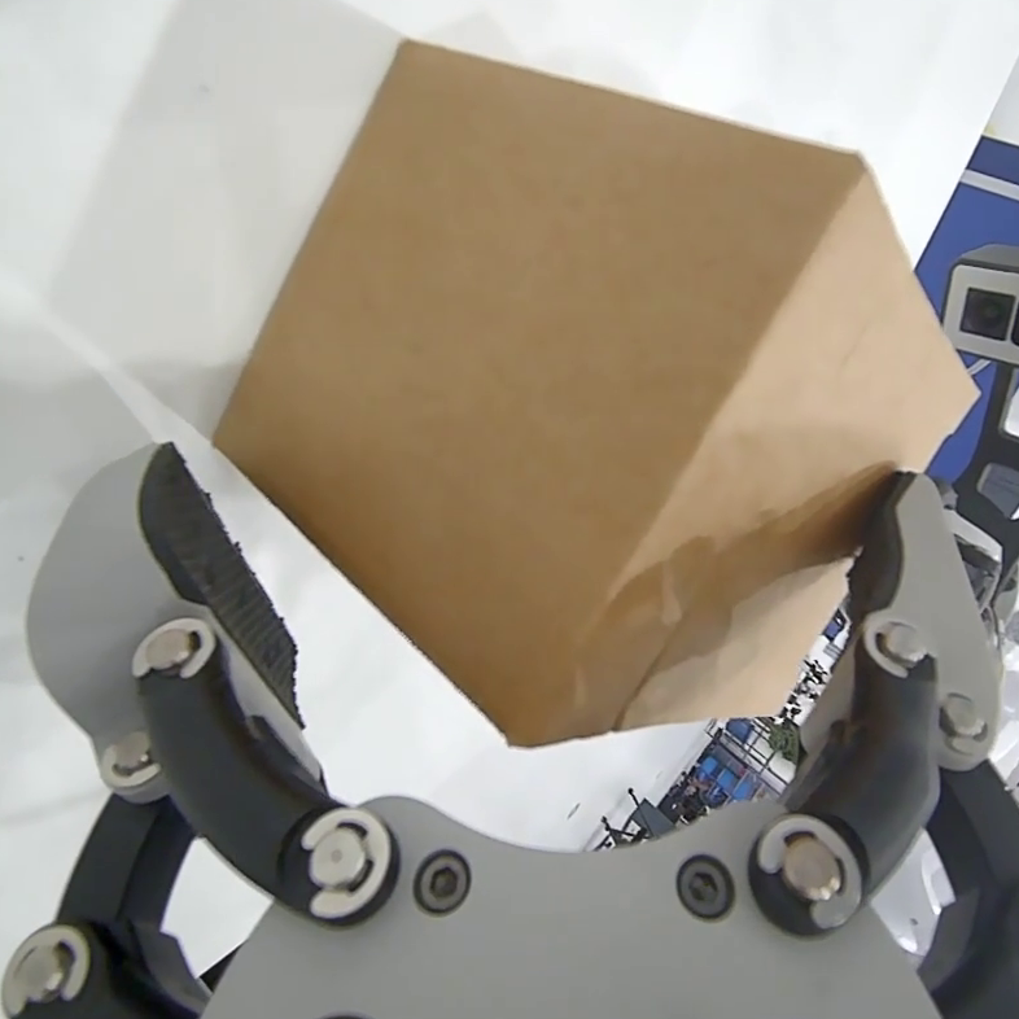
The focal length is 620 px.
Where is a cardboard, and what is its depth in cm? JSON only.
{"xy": [585, 377], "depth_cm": 8.0}
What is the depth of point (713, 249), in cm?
7.5
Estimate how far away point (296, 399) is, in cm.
10.3
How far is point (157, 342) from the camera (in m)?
0.098
